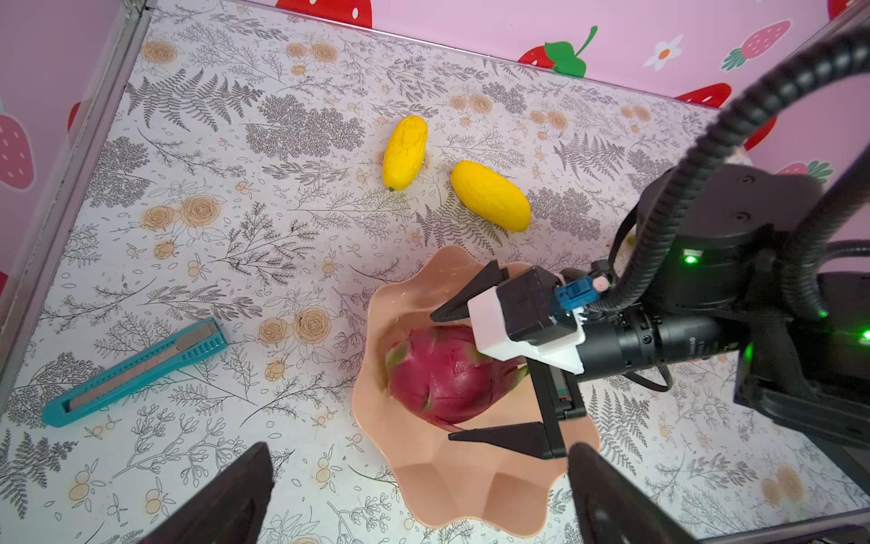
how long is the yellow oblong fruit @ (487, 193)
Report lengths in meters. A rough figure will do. 0.12 m
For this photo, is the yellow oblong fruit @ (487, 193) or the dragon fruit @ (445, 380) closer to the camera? The dragon fruit
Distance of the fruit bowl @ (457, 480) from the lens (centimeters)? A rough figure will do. 29 cm
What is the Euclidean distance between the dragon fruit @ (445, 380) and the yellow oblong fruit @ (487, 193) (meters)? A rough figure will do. 0.24 m
